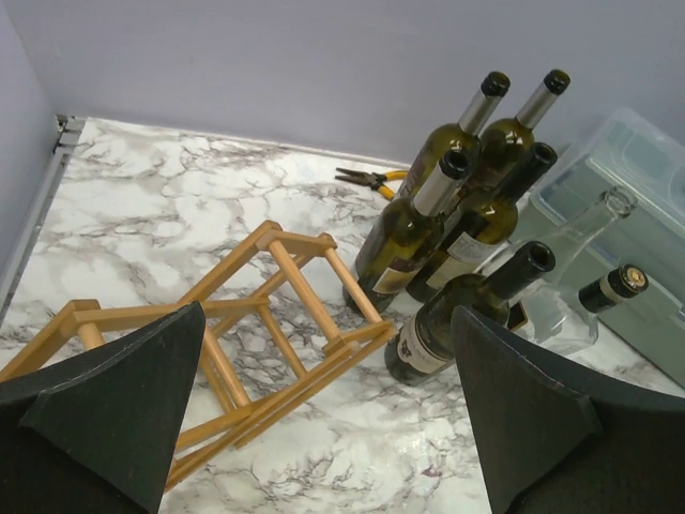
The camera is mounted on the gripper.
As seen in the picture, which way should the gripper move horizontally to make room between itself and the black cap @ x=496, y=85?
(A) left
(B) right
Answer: (A) left
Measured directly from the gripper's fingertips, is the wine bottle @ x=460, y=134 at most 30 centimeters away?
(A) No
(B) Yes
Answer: (A) No
